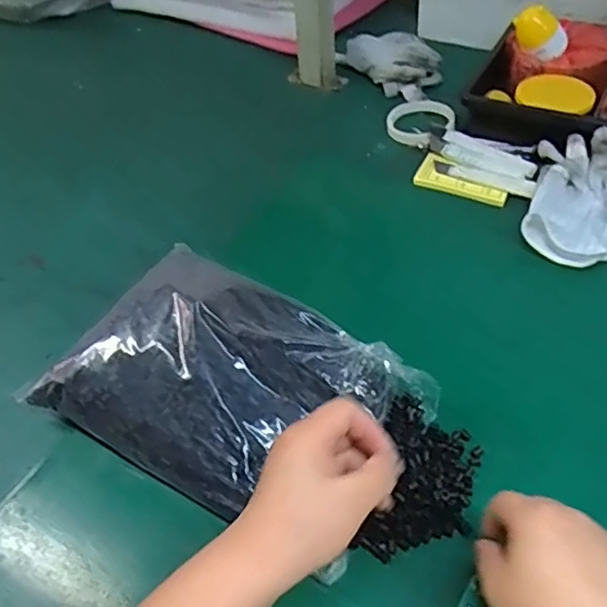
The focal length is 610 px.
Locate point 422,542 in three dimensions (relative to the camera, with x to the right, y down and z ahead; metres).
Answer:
(0.086, 0.172, 0.440)

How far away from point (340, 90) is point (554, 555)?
746 mm

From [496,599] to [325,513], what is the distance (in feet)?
0.327

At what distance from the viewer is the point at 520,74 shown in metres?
0.795

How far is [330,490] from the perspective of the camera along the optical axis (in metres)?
0.335

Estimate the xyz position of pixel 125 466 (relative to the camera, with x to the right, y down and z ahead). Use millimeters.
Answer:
(-152, 140, 523)

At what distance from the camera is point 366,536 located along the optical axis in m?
0.433

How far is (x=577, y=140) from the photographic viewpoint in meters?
0.708

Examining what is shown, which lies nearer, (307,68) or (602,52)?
(602,52)

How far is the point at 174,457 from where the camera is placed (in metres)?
0.468

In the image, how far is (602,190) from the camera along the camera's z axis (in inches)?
26.50

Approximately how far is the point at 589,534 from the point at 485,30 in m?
0.868

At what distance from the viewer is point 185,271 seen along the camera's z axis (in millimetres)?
550

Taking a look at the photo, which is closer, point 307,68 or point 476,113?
point 476,113

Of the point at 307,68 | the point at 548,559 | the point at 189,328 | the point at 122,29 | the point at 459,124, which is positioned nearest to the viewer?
the point at 548,559

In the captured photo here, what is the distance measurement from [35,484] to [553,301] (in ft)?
1.706

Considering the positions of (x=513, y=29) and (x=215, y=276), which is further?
(x=513, y=29)

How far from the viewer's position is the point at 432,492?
45.2 cm

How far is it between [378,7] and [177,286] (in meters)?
0.792

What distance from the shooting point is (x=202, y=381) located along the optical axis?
18.92 inches

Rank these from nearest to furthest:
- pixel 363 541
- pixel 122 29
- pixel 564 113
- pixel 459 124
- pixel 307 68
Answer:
pixel 363 541, pixel 564 113, pixel 459 124, pixel 307 68, pixel 122 29

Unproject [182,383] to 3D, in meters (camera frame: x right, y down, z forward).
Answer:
(-0.096, 0.063, 0.481)

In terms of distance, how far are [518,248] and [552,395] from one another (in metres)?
0.186
